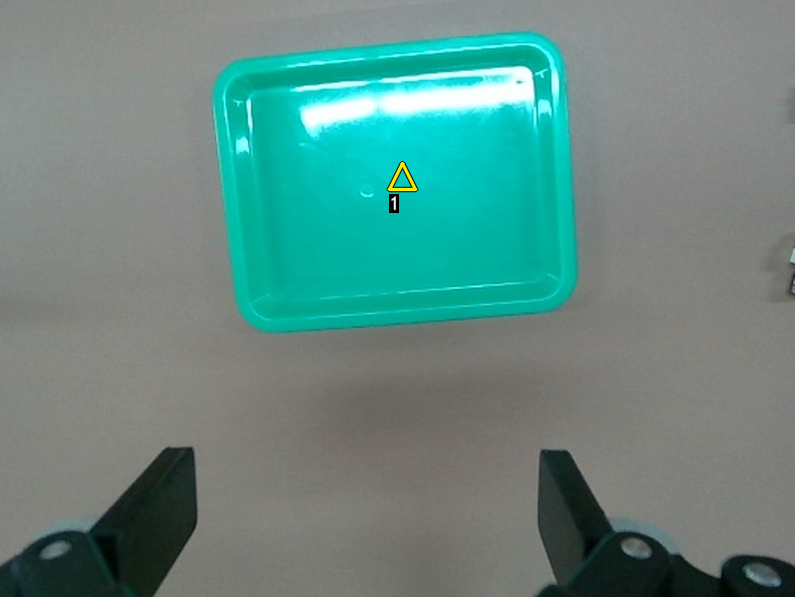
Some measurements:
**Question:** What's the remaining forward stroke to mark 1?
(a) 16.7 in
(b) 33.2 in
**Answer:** (a)

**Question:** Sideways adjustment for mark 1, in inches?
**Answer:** Right 0.2 in

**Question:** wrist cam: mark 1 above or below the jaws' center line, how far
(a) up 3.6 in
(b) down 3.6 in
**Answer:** (a)

